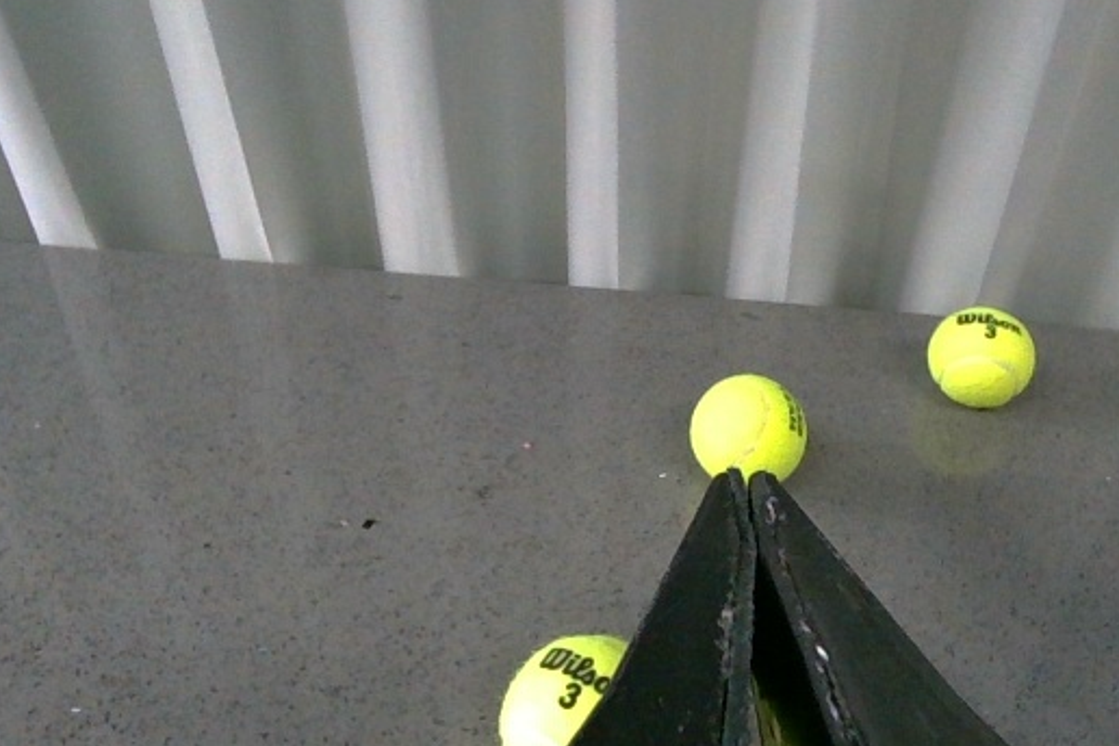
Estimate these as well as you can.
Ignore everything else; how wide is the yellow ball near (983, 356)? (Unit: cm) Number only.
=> 6.7
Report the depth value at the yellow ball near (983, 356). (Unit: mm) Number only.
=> 562
